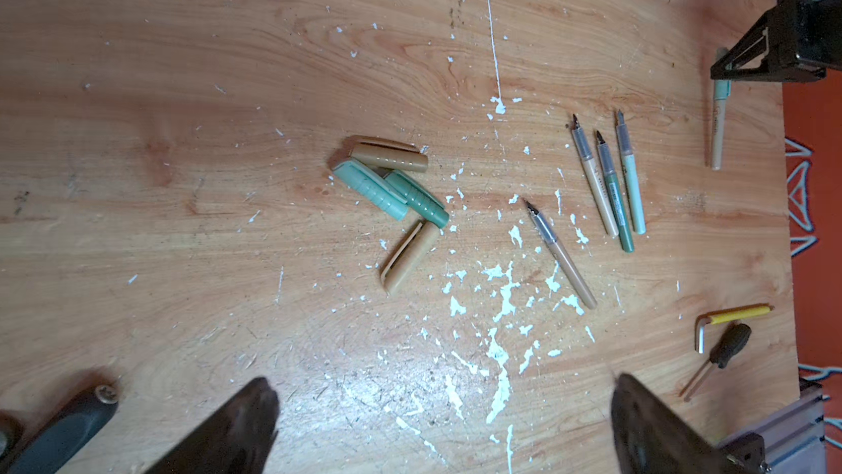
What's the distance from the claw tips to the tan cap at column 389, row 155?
174 mm
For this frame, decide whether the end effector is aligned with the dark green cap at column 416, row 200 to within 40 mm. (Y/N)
Y
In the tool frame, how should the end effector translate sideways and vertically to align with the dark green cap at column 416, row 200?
12 mm to the left; 25 mm down
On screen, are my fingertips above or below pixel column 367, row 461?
above
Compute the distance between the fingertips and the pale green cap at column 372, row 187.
160 mm
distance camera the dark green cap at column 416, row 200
251 mm
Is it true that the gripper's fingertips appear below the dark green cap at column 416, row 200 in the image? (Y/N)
Y
